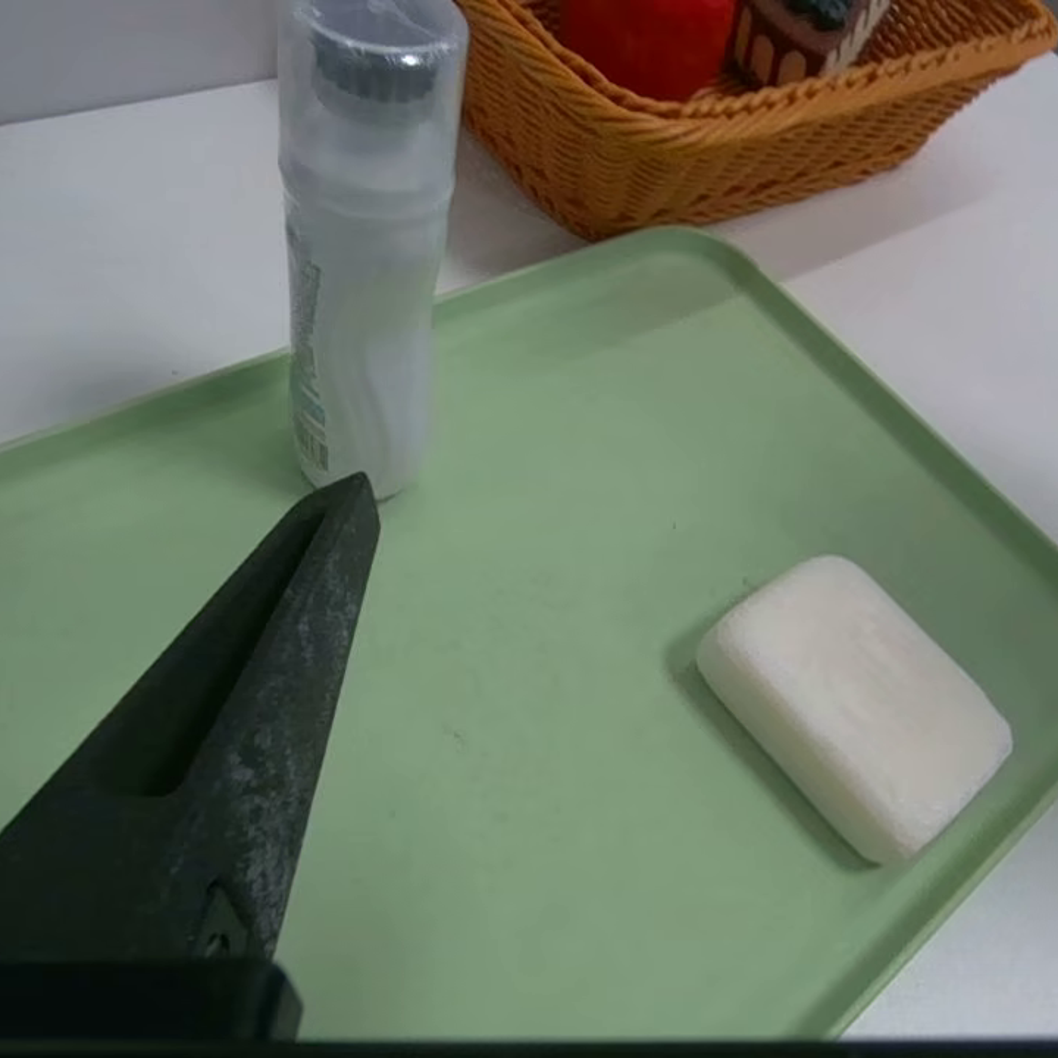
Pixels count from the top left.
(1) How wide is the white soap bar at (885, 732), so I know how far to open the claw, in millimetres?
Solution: Roughly 85 millimetres.
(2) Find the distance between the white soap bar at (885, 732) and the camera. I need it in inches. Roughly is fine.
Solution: Roughly 11 inches.
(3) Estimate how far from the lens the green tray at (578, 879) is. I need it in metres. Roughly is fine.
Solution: Roughly 0.25 metres.
